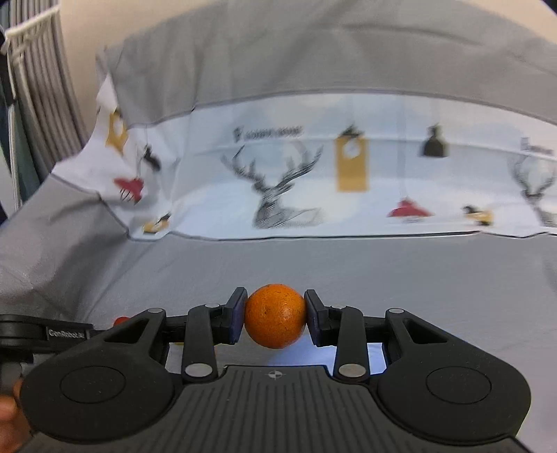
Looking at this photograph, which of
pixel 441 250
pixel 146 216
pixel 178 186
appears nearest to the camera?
pixel 441 250

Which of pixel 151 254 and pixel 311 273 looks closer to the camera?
pixel 311 273

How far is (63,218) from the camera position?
298 mm

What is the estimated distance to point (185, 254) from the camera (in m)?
0.402

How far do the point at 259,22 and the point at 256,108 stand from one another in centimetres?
17.6

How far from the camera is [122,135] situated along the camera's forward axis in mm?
379

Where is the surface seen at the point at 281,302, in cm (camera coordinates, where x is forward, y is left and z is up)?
(11.9, -0.2, -3.2)

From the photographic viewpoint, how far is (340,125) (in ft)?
1.433

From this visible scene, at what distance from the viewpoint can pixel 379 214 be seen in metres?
0.425

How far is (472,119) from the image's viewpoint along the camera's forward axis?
0.360 metres

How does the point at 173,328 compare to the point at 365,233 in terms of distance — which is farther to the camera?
the point at 365,233

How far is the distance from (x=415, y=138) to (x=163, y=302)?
51.0 cm

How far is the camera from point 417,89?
369 millimetres

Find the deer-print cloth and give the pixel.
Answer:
(313, 181)

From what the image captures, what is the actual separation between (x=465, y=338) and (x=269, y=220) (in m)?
0.358

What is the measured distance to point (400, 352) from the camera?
6.5cm

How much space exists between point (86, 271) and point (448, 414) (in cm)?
45.9

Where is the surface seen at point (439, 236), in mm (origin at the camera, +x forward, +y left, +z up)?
(360, -262, -4)

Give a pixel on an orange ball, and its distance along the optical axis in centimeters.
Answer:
(275, 316), 11.5 centimeters
